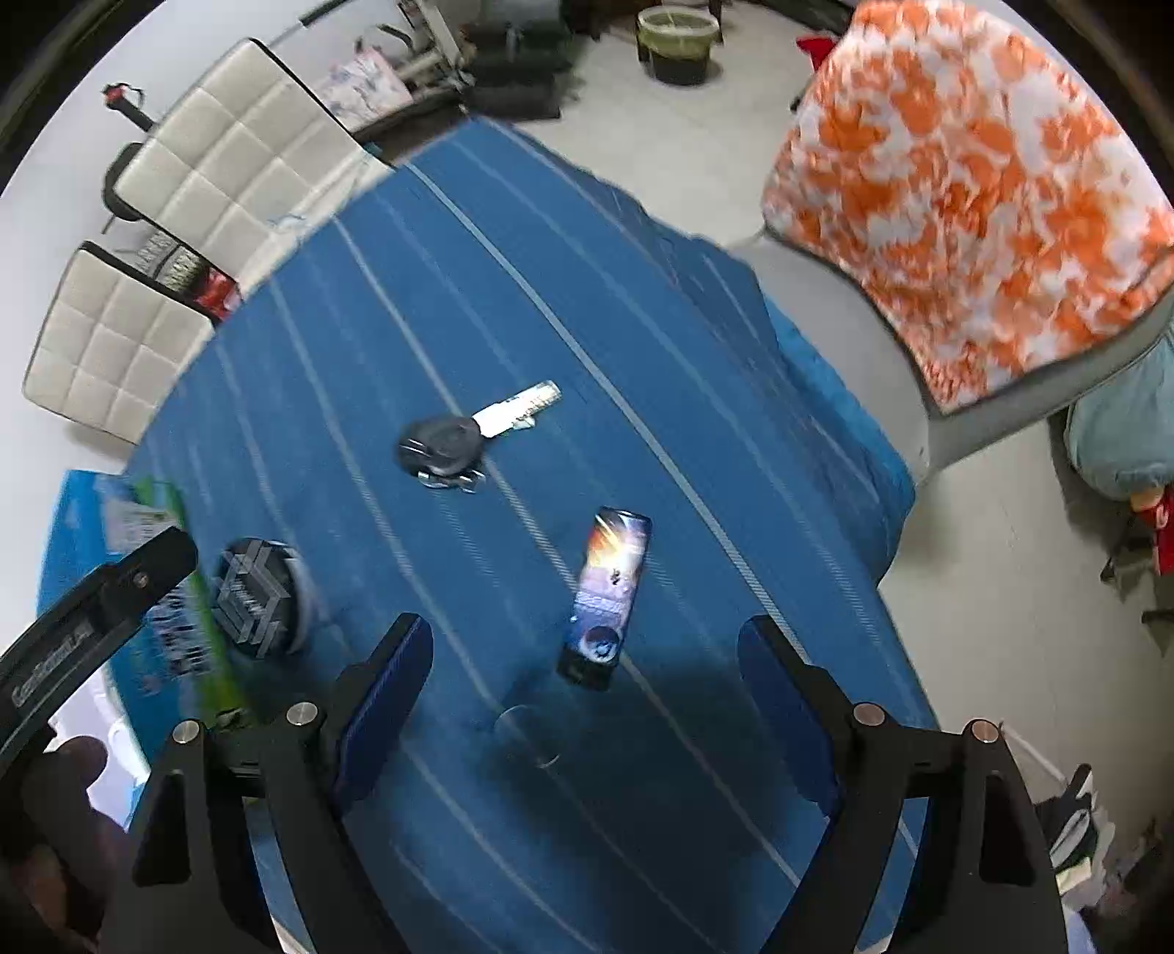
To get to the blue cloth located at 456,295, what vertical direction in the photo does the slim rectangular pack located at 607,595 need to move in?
Up.
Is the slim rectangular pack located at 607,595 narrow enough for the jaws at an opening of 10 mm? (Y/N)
N.
